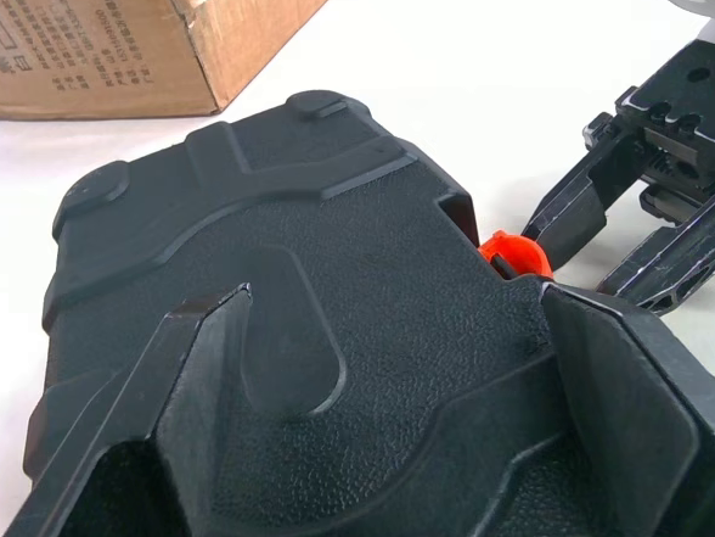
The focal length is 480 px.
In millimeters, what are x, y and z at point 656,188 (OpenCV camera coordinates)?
(108, -29, 172)

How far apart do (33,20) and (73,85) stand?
0.047 metres

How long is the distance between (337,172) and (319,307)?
0.058m

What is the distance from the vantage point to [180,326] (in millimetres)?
77

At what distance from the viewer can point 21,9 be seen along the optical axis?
0.325m

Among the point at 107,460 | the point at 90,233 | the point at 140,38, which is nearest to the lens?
the point at 107,460

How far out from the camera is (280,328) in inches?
4.67

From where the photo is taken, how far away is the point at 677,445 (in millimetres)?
61

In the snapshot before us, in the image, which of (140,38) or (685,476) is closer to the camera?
(685,476)

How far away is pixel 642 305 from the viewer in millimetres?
135

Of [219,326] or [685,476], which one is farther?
[219,326]

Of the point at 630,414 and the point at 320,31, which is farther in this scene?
the point at 320,31

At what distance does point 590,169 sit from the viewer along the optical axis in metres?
0.163

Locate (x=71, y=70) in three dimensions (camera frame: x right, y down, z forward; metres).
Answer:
(-0.210, -0.145, 0.350)

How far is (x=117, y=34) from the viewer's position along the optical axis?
1.056 ft

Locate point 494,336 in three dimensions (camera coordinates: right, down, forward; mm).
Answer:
(29, 15, 102)

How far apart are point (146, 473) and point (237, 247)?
0.090 meters

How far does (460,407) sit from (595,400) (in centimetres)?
2.4

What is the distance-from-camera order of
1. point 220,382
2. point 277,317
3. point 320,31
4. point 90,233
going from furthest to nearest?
point 320,31 > point 90,233 > point 277,317 > point 220,382

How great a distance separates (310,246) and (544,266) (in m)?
0.069

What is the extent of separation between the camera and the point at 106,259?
0.153 metres

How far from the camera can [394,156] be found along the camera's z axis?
0.160m
